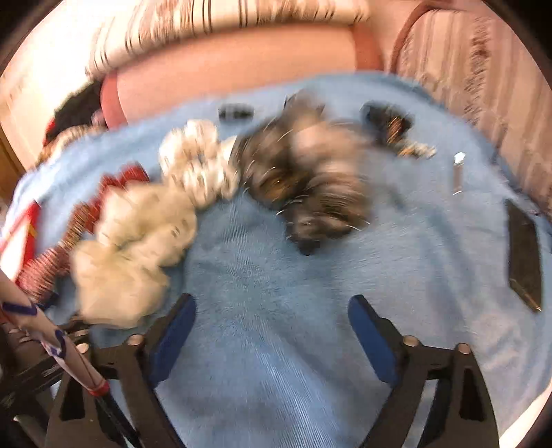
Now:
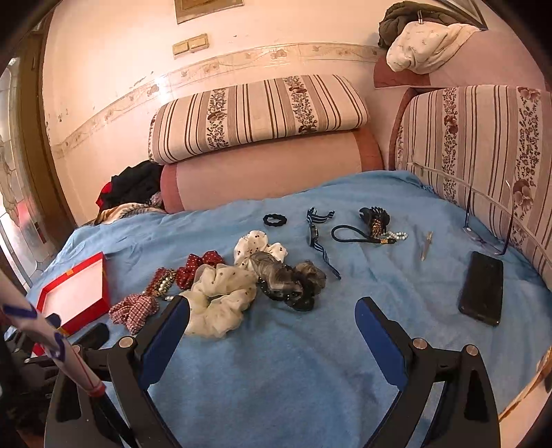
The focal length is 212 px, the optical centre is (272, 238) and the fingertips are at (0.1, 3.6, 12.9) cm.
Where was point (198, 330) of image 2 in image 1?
[98, 314]
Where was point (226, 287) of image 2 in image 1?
[139, 224]
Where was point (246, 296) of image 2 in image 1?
[174, 239]
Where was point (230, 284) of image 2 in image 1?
[148, 218]
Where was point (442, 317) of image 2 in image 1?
[494, 289]
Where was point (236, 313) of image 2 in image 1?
[154, 277]
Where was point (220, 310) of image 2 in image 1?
[126, 273]
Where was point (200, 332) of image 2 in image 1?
[101, 319]
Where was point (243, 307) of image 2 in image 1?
[167, 263]
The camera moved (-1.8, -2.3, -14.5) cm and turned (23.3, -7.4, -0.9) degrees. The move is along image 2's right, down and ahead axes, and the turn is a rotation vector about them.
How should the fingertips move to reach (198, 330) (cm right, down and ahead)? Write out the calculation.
In image 1: (98, 314)
Lens distortion: too large to triangulate
Depth ≈ 23.5 cm
Right of the camera ≈ -9.2 cm
Down from the camera ≈ 11.5 cm
Offset = (right, down, depth) - fingertips = (-9.2, 11.5, 23.5) - (0.1, 3.6, 12.9) = (-9.3, 7.9, 10.6) cm
Between the fingers? no
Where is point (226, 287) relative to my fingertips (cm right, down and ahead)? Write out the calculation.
In image 1: (139, 224)
Lens distortion: too large to triangulate
Depth ≈ 28.5 cm
Right of the camera ≈ -6.4 cm
Down from the camera ≈ 6.9 cm
Offset = (right, down, depth) - fingertips = (-6.4, 6.9, 28.5) - (0.1, 3.6, 12.9) = (-6.5, 3.3, 15.6) cm
Between the fingers? no
